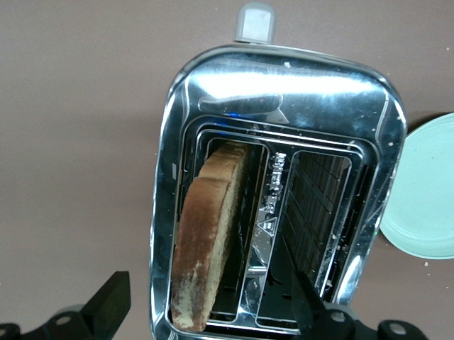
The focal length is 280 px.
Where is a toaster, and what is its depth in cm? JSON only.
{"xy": [319, 117], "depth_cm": 15.9}
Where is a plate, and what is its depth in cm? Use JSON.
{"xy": [418, 216], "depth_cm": 37.2}
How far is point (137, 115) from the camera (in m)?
0.342
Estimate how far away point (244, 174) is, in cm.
18.6
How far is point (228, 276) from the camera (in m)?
0.206
